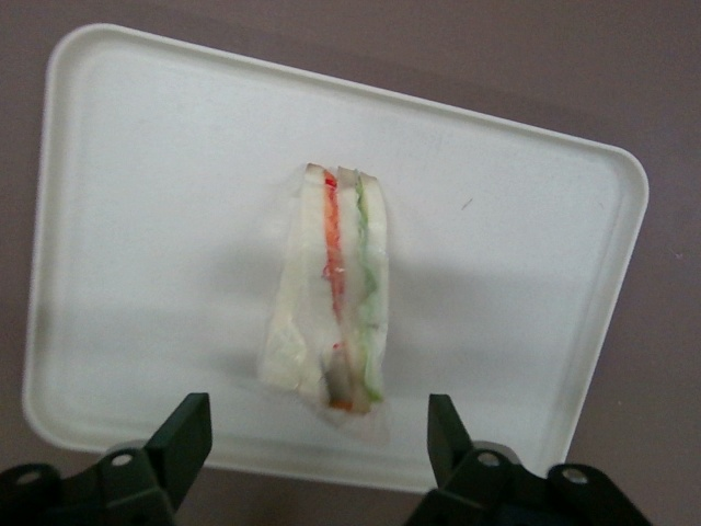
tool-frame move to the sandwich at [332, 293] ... 0 cm right, then 3 cm up, then 6 cm forward
